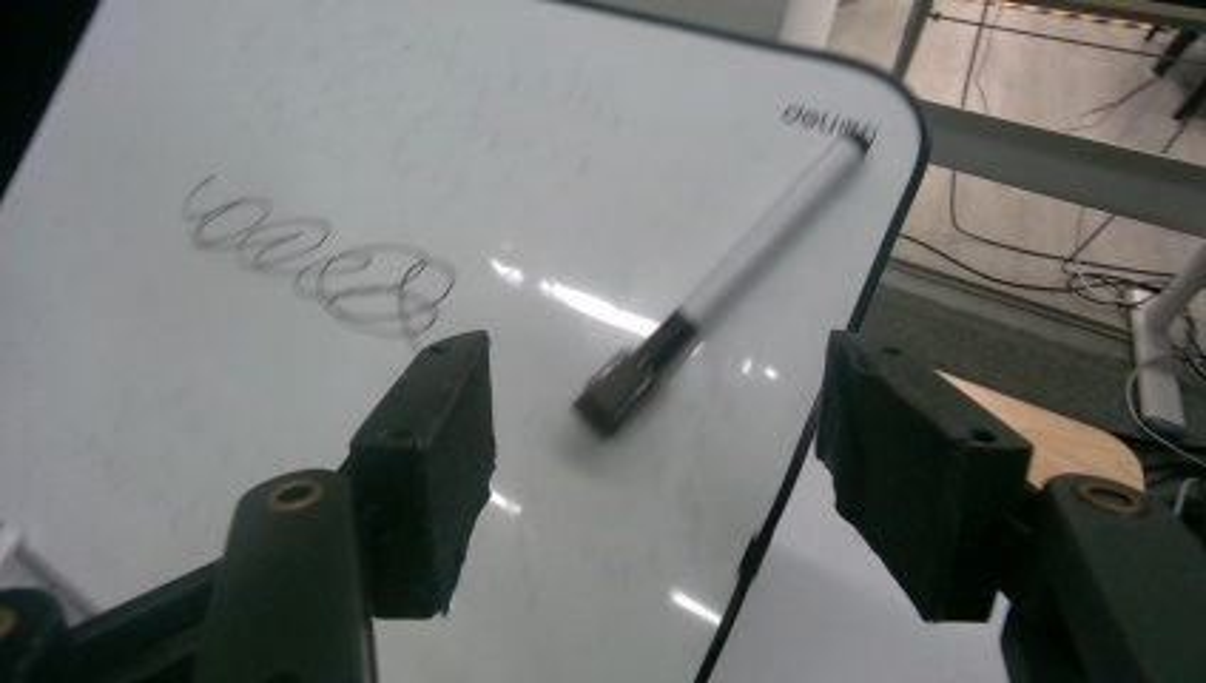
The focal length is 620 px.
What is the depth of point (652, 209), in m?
0.21
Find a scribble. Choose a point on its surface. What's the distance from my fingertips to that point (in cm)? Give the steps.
Where the fingertips would meet: at (650, 377), depth ≈ 11.2 cm
Scribble: at (379, 286), depth ≈ 23.5 cm
Forward = object depth - fingertip depth = 23.5 - 11.2 = 12.3 cm
Right of the fingertips ≈ -9.3 cm
Down from the fingertips ≈ -2.7 cm
Distance = √(forward² + right² + down²) = √(12.3² + (-9.3)² + (-2.7)²) = 15.7 cm
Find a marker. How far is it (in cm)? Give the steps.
Location: (621, 382)
Opposite edges: (590, 419), (853, 135)
Size in pixels = √((853 - 590)² + (419 - 135)²) = 387 px
Actual size ≈ 12.3 cm
Distance = focal length · actual size / size in pixels = 620 · 12.3 / 387 = 19.7 cm
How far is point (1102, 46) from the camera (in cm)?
202.7
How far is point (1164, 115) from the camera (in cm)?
185.7
